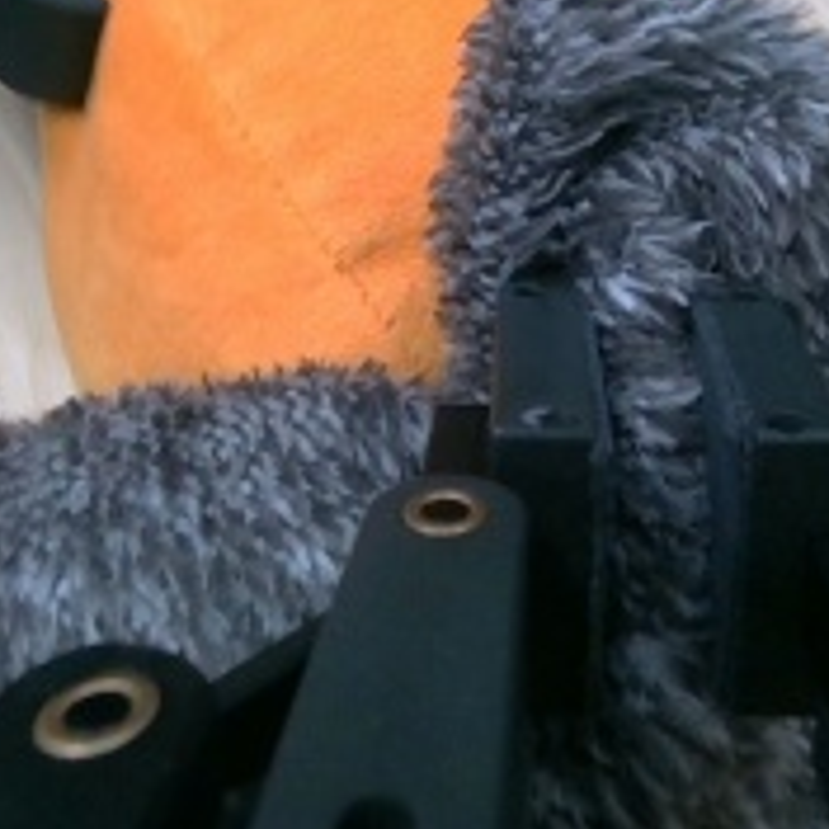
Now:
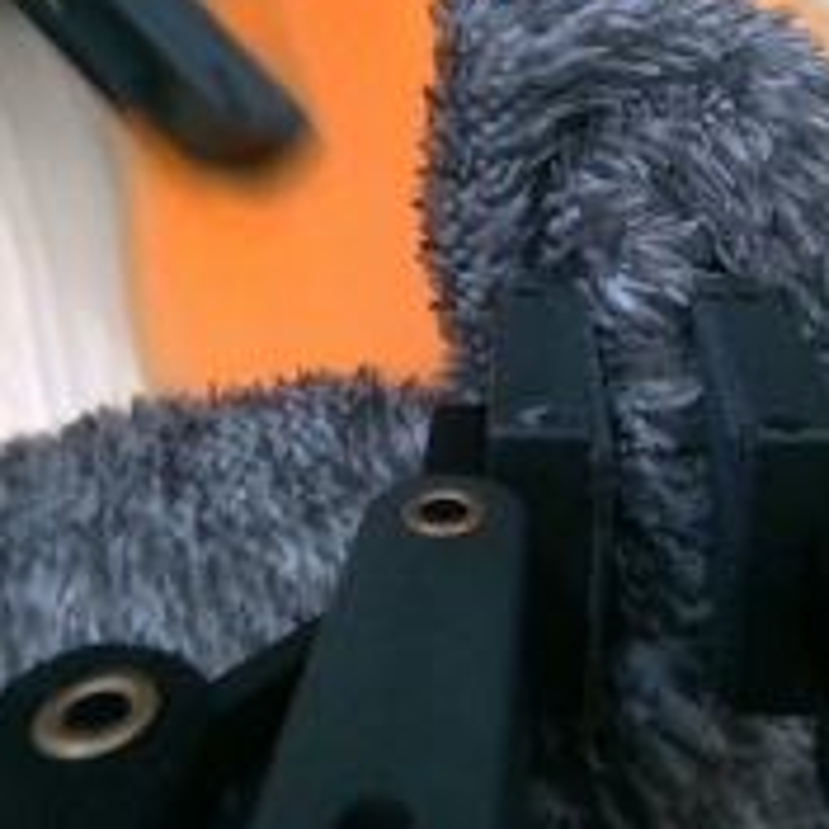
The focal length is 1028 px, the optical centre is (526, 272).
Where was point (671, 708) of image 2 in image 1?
moved
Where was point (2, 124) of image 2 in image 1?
out of view
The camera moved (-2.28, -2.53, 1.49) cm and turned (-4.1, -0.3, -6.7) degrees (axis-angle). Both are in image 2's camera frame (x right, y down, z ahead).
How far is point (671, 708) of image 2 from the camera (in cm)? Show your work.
In image 1: it moved, so can't triangulate
Depth: about 8.0 cm
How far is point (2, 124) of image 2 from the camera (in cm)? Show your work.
In image 1: out of view, so can't triangulate
Depth: about 25.0 cm
